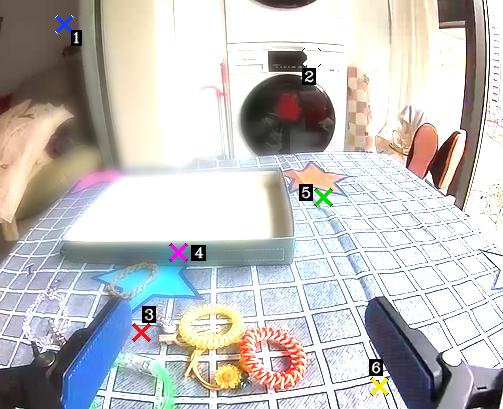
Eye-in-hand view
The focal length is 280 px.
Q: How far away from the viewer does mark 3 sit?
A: about 0.218 metres
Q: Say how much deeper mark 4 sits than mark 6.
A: about 0.131 metres
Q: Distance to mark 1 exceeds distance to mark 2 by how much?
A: about 0.238 metres
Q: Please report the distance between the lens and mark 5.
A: about 0.438 metres
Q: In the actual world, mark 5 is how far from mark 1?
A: about 2.386 metres
